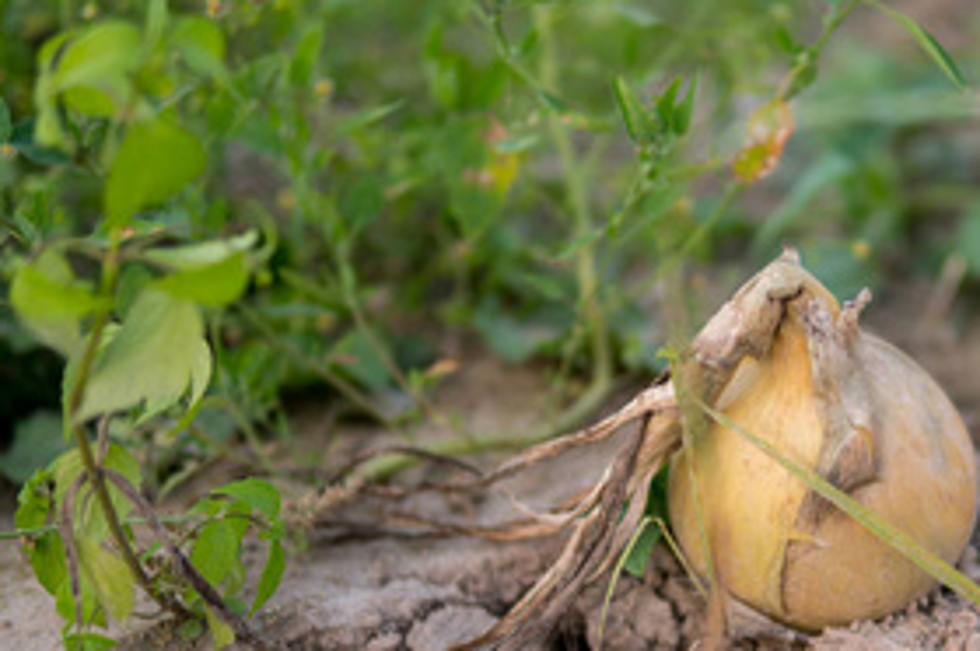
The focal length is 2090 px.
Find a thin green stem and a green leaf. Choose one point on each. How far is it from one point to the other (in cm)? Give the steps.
Thin green stem: at (82, 425), depth ≈ 50.8 cm
Green leaf: at (152, 358), depth ≈ 51.6 cm
Difference in the image plane ≈ 2.2 cm
Depth difference = 51.6 − 50.8 = 0.8 cm
Total distance = √(difference in the image plane² + depth difference²) = √(2.2² + 0.8²) = 2.3 cm
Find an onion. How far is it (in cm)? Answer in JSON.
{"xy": [747, 491], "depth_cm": 56.9}
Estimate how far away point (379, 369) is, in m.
0.70
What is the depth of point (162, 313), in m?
0.52
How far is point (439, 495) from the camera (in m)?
0.66
